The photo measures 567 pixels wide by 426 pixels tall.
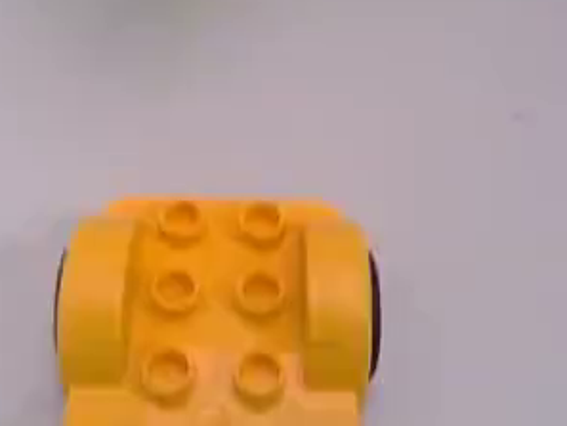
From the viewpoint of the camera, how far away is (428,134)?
0.205 m

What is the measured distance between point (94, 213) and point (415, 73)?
3.97 inches

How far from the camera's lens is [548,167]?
0.201 metres

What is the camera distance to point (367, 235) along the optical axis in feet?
0.607

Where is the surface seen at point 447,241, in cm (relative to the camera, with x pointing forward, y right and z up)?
(18.5, 4.1, -0.7)

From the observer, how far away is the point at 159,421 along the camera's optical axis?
0.424ft

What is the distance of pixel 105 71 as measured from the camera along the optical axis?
21.3cm

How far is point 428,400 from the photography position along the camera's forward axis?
0.531ft

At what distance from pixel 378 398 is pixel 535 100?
0.104 meters

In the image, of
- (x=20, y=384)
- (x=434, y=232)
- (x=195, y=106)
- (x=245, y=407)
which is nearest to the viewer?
(x=245, y=407)

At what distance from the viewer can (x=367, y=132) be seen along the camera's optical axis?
0.670 ft

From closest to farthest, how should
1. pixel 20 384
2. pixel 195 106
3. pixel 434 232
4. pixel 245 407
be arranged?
pixel 245 407 → pixel 20 384 → pixel 434 232 → pixel 195 106

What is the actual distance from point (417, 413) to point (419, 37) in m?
0.119

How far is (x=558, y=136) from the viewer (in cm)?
20.7

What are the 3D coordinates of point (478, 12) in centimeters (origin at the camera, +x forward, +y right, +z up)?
(23.7, 6.2, 6.4)

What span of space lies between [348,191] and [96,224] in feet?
0.235

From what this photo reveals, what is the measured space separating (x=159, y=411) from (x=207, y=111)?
0.098 metres

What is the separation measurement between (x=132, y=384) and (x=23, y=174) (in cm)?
8.1

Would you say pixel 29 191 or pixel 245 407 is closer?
pixel 245 407

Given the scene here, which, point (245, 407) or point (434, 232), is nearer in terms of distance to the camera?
point (245, 407)

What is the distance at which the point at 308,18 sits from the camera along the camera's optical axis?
0.757 feet

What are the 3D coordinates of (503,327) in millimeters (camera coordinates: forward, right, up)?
(173, 50, -26)

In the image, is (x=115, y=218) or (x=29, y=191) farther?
(x=29, y=191)
